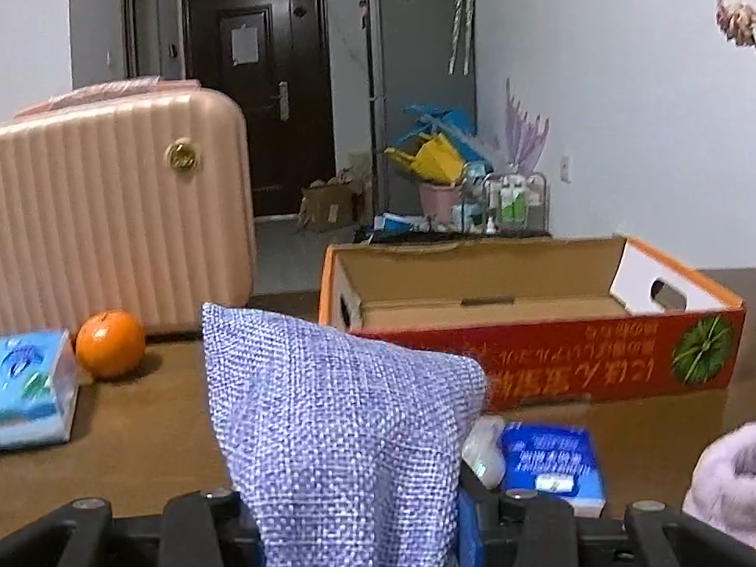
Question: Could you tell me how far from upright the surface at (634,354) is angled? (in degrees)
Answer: 3 deg

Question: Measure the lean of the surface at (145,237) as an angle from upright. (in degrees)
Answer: 0 deg

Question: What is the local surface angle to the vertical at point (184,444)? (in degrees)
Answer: 90 deg

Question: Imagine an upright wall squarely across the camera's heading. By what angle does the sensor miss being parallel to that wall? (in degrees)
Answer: 18 deg

